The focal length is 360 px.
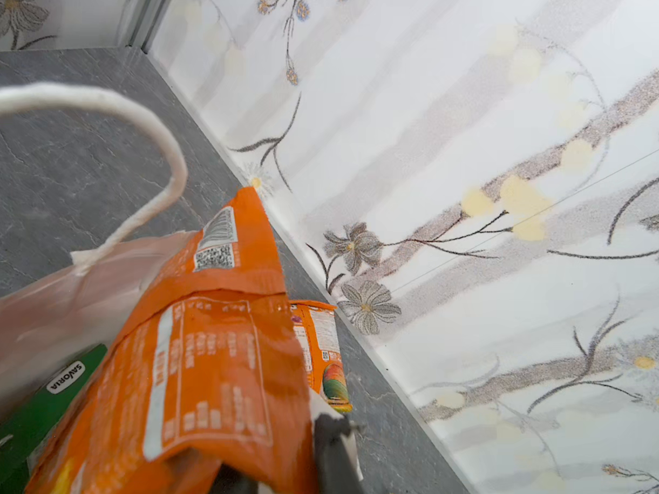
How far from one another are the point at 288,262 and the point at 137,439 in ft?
1.777

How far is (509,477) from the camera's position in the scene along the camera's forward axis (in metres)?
0.697

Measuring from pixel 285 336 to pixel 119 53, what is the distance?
63.6cm

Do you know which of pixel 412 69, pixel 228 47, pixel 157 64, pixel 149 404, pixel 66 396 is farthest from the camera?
pixel 157 64

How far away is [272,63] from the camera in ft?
1.808

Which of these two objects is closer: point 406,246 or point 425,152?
point 425,152

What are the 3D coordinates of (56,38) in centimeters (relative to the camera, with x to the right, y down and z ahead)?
(-41.1, -29.5, 49.3)

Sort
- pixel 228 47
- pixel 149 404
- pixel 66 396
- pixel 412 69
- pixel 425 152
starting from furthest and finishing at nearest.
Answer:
pixel 228 47 → pixel 425 152 → pixel 412 69 → pixel 66 396 → pixel 149 404

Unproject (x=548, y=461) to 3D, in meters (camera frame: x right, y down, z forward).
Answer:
(0.348, 0.325, 0.658)

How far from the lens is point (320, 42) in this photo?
0.515 meters

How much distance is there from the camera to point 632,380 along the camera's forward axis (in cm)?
56.0

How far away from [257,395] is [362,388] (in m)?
0.560

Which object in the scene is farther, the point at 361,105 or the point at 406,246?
the point at 406,246

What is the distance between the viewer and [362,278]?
0.648 meters

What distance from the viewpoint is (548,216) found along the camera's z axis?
51.0 cm

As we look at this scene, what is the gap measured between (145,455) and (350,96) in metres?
0.526

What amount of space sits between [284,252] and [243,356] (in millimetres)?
536

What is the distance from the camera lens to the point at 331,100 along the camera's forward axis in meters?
0.544

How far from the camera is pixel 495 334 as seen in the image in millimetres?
603

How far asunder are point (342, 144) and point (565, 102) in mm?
274

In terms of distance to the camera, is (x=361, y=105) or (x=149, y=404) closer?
(x=149, y=404)

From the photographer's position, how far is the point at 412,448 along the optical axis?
2.064 feet

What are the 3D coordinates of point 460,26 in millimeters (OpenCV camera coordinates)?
(154, -250, 453)
